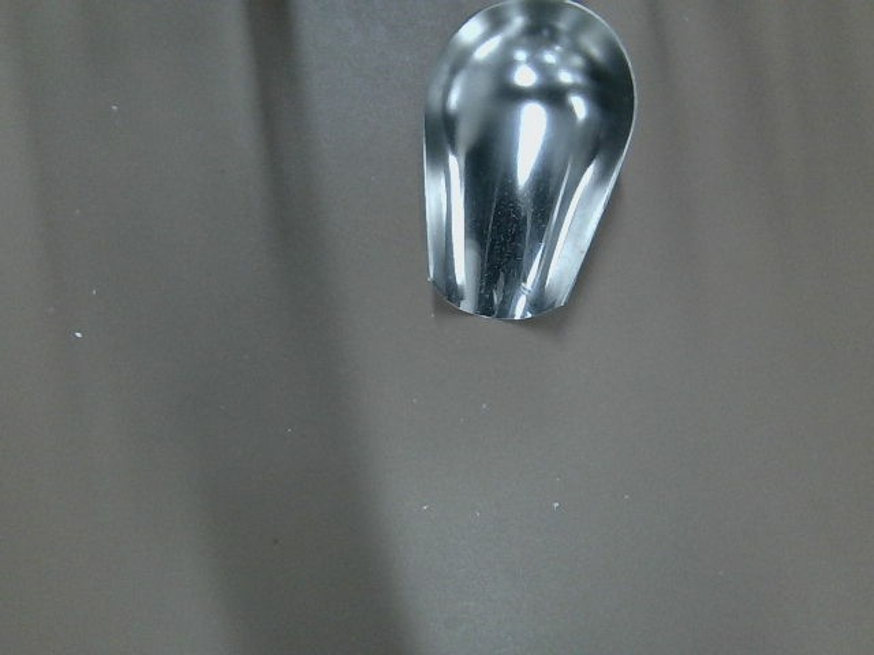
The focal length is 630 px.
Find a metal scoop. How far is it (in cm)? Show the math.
Pixel: (529, 108)
Opposite edges: (425, 159), (622, 159)
Apparent size = 622 - 425 = 197 px
Actual size ≈ 9.4 cm
Depth = focal length · actual size / apparent size = 630 · 9.4 / 197 = 30.1 cm
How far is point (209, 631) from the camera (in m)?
0.327
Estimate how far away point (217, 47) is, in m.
0.327
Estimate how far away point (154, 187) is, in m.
0.327
